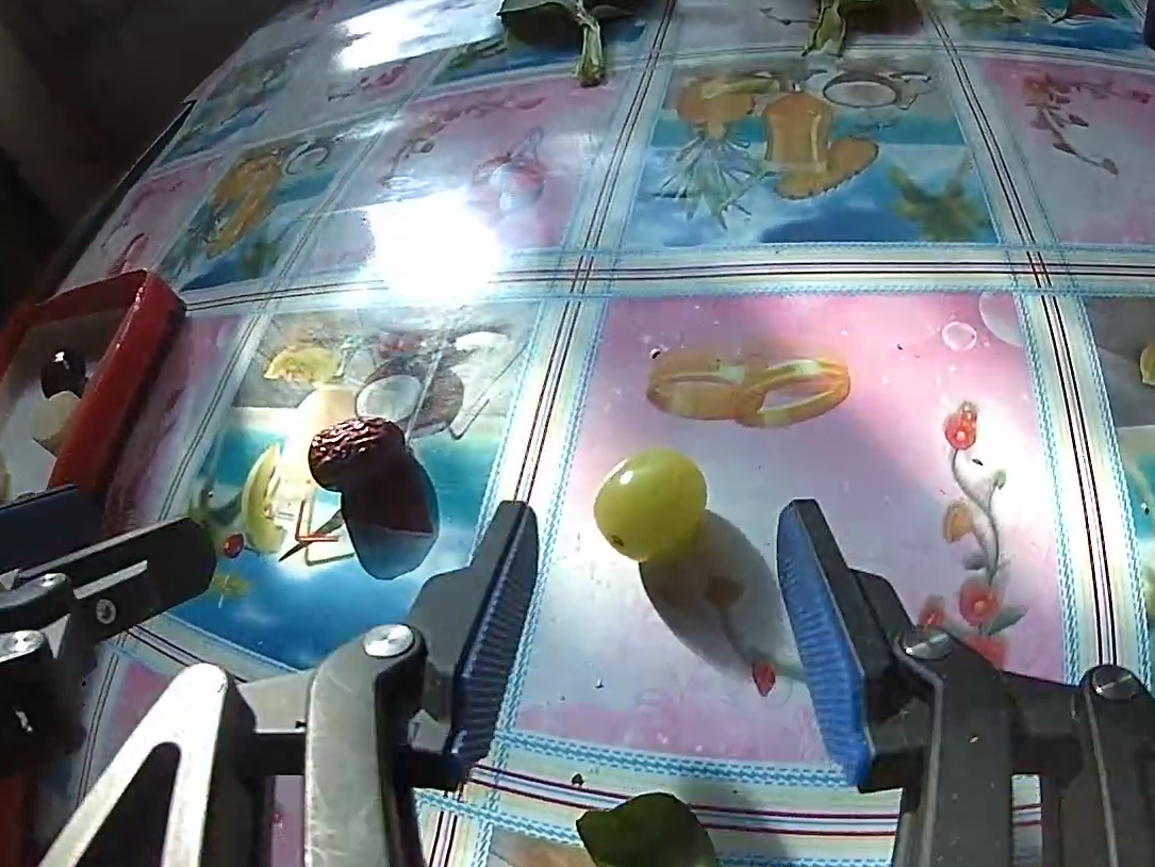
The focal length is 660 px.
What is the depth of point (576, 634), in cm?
14.1
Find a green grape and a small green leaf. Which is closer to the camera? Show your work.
Green grape: at (652, 506), depth ≈ 13.7 cm
Small green leaf: at (657, 863), depth ≈ 10.3 cm
Depths: 10.3 < 13.7
Closer to the camera: small green leaf
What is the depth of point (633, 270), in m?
0.208
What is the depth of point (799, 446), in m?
0.159
